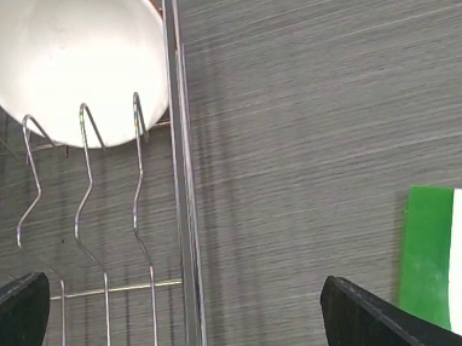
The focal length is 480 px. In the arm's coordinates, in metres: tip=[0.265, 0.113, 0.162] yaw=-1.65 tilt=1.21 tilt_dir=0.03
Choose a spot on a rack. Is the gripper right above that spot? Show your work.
Rack: pixel (191, 286)
Going straight down, the gripper lands at: (259, 337)
Offset right in the picture ≈ -0.011 m
Offset up in the picture ≈ 0.011 m
Picture right, in the arm's axes = (cos(yaw), sin(yaw)) = (cos(-1.65), sin(-1.65)) = (-0.079, -0.997)
Picture up, in the arm's axes = (-sin(yaw), cos(yaw)) = (0.997, -0.079)
Move = offset right × picture right + offset up × picture up = -0.011 × (-0.079, -0.997) + 0.011 × (0.997, -0.079) = (0.012, 0.010) m
Goal = tip + move = (0.265, 0.113) + (0.012, 0.010) = (0.277, 0.123) m
Length of the move = √(0.012² + 0.010²) = 0.016 m
Lined up (within 0.02 m)? 0.016 < 0.02, so yes
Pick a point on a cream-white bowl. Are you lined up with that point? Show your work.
Cream-white bowl: pixel (67, 32)
Going straight down, the gripper lands at: (259, 337)
Offset right in the picture ≈ -0.086 m
Offset up in the picture ≈ 0.162 m
Picture right, in the arm's axes = (cos(yaw), sin(yaw)) = (cos(-1.65), sin(-1.65)) = (-0.079, -0.997)
Picture up, in the arm's axes = (-sin(yaw), cos(yaw)) = (0.997, -0.079)
Move = offset right × picture right + offset up × picture up = -0.086 × (-0.079, -0.997) + 0.162 × (0.997, -0.079) = (0.168, 0.073) m
Goal = tip + move = (0.265, 0.113) + (0.168, 0.073) = (0.433, 0.186) m
Length of the move = √(0.168² + 0.073²) = 0.183 m
Lined up (within 0.02 m)? 0.183 ≥ 0.02, so no
